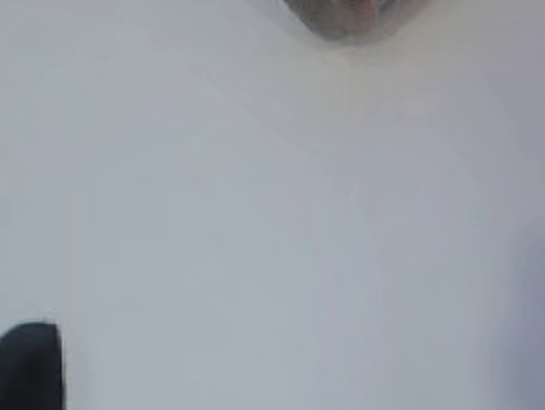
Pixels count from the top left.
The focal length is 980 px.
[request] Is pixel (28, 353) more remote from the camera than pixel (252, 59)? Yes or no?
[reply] No.
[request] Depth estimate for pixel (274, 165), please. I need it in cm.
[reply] 41.9
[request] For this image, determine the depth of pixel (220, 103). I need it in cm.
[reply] 43.3
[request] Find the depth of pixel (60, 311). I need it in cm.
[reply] 40.7
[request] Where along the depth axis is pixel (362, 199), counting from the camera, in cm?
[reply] 40.9
